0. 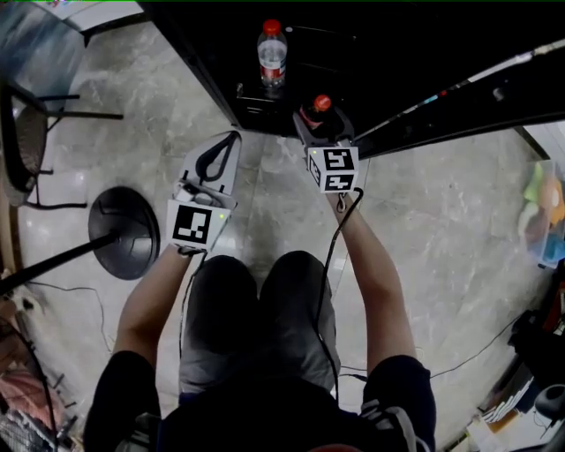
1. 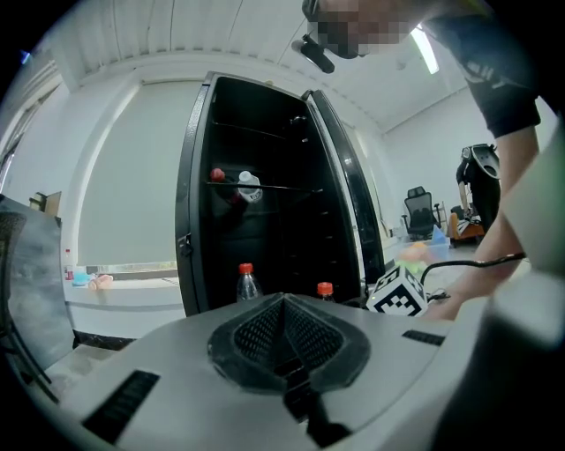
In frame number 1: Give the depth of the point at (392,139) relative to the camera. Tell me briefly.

Around 2.323 m.

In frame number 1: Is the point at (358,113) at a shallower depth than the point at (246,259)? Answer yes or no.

No.

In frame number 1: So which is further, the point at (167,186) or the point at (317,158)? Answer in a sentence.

The more distant is the point at (167,186).

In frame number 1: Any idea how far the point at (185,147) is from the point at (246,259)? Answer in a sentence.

That's roughly 0.403 m.

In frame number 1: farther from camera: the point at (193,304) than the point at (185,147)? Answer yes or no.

No.

